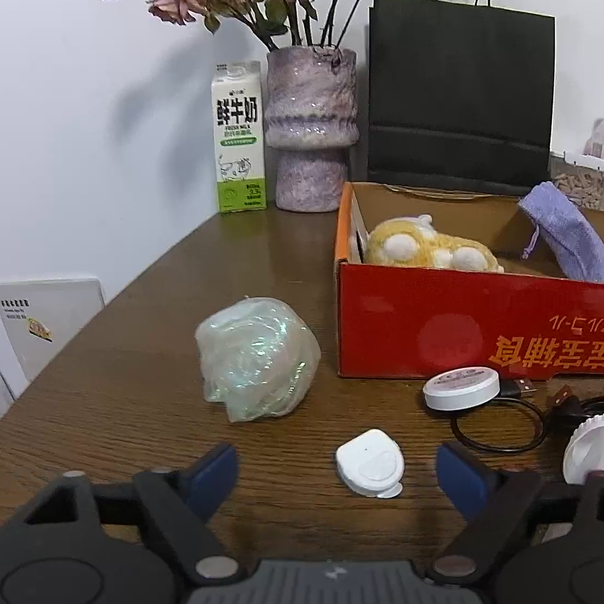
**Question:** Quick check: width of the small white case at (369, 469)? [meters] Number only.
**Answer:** 0.028

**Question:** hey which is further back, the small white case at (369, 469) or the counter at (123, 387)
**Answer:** counter

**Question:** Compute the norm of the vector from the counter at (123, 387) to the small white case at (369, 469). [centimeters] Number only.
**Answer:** 16.2

